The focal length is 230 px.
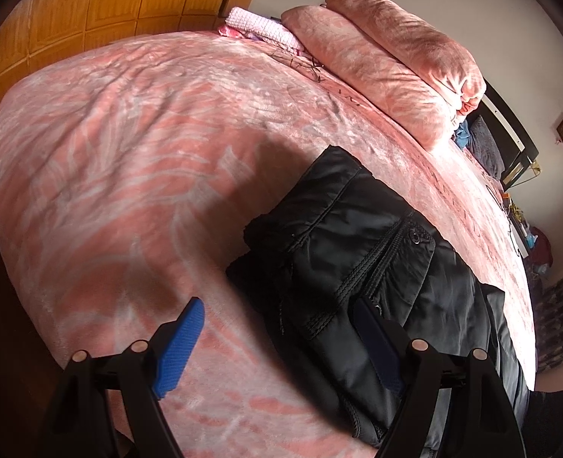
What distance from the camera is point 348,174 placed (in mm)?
186

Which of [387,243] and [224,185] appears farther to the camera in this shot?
[224,185]

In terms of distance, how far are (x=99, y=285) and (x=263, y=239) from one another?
4.22 inches

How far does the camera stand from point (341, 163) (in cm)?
19.2

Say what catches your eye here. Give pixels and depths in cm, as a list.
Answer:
- black pants (358, 259): 14.4 cm
- pink bedspread (128, 168): 15.4 cm

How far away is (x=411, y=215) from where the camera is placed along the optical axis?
187mm

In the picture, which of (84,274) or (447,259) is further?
(447,259)

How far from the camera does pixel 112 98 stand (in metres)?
0.190

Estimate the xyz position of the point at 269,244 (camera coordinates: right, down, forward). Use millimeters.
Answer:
(-7, 9, 133)

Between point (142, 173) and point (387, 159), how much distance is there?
357mm

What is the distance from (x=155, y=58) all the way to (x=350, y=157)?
38.3cm

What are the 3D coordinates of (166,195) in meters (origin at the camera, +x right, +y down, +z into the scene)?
(-0.086, -0.025, 0.157)

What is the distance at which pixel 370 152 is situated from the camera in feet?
1.091

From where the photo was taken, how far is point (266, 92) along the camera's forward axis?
31.2 centimetres

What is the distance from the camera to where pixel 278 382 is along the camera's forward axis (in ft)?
0.380

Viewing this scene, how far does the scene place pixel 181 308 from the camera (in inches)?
4.77

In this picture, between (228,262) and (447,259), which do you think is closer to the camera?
(228,262)

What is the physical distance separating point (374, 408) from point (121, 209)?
0.214 metres
